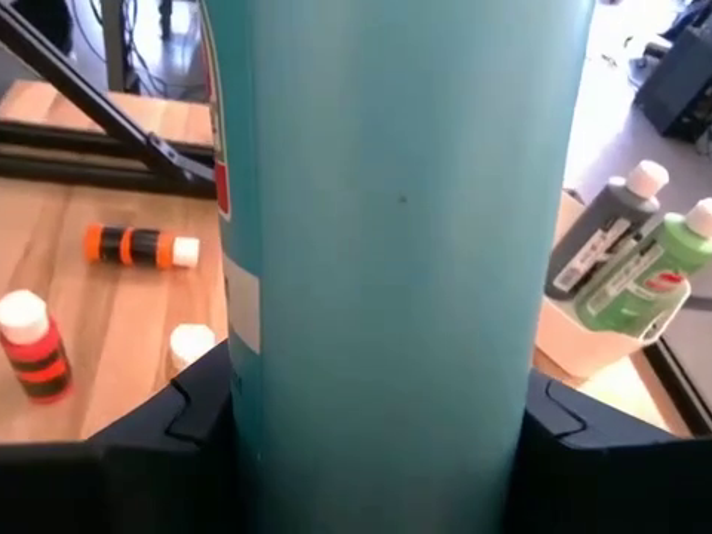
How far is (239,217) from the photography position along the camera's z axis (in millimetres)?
58

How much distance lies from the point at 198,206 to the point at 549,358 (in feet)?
1.291

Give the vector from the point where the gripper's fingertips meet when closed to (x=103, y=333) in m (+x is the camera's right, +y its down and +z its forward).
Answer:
(-0.210, 0.038, 0.273)

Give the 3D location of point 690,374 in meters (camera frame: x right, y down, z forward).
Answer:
(0.331, 0.107, 0.510)

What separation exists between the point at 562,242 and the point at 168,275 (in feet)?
1.321

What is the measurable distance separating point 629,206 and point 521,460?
461 mm

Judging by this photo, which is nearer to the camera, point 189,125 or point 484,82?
point 484,82

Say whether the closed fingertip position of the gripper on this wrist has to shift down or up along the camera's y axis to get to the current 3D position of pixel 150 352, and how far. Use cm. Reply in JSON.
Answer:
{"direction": "down", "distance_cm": 5.3}

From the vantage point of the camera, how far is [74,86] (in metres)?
0.403

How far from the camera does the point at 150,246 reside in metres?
0.419

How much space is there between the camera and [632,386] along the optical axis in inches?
19.75

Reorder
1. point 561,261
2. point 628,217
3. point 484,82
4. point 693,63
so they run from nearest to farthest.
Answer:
point 484,82 < point 628,217 < point 561,261 < point 693,63

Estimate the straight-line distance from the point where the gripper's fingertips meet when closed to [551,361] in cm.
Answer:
43.5

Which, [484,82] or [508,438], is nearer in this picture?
[484,82]

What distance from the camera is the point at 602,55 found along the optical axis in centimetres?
383.4

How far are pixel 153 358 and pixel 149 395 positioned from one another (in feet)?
0.108

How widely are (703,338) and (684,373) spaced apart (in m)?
1.709

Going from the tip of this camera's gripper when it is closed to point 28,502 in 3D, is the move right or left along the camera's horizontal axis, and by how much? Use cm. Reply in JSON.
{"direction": "left", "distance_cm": 2.4}

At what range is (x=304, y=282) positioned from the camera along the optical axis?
0.055 meters

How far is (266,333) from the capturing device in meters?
0.059

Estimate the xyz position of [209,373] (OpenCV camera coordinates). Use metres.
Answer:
(-0.024, 0.017, 0.076)

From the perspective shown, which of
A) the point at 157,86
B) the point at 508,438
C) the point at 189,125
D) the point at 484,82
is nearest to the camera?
the point at 484,82

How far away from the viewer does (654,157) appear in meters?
2.860

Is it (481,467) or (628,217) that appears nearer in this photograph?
(481,467)

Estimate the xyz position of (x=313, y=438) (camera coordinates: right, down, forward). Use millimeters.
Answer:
(-5, 22, 61)

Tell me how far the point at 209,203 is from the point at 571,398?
0.492 metres

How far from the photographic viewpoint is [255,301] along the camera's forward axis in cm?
5.9
